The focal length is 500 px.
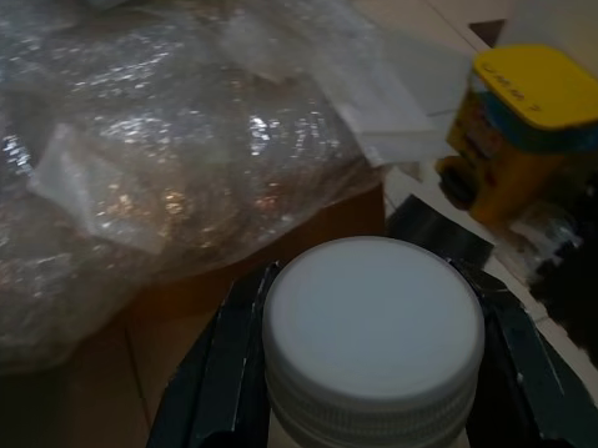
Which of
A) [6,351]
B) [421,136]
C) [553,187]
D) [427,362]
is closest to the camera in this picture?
[427,362]

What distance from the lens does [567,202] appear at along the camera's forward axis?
95.3cm

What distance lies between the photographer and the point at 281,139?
1.785 ft

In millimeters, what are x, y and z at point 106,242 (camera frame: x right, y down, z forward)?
(-164, 16, 433)

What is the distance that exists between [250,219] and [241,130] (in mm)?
92

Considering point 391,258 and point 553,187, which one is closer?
point 391,258

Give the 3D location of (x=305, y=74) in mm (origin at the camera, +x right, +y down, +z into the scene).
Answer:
(7, -172, 571)

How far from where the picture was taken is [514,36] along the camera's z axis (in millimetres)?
1001

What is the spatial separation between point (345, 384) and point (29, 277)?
1.332ft

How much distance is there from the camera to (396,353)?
0.227ft

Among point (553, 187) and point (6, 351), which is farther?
point (553, 187)

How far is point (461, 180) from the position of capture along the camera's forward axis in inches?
38.94

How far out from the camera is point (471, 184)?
97.1cm

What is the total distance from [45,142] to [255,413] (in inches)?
16.86

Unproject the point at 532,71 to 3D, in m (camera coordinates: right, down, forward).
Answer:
(0.423, -0.277, 0.879)

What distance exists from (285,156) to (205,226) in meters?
0.120

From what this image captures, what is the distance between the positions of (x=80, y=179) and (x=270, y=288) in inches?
15.66

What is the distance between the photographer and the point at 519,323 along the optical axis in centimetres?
7.5

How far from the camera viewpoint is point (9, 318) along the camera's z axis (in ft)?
1.321

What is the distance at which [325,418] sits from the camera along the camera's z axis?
6.9 cm

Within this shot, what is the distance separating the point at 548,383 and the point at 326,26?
0.591 meters

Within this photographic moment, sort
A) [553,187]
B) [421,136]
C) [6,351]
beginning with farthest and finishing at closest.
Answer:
1. [553,187]
2. [421,136]
3. [6,351]
